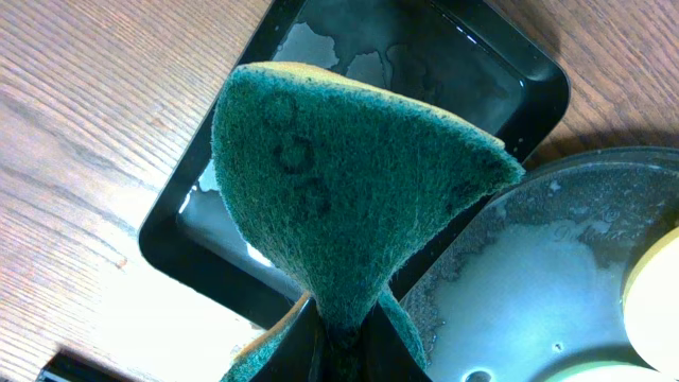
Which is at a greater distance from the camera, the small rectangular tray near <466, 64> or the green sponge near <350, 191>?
small rectangular tray
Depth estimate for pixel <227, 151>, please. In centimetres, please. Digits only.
7.7
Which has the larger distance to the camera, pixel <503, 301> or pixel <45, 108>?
pixel <503, 301>
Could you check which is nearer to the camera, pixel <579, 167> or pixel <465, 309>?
pixel <579, 167>
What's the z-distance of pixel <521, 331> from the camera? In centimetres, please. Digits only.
31.4
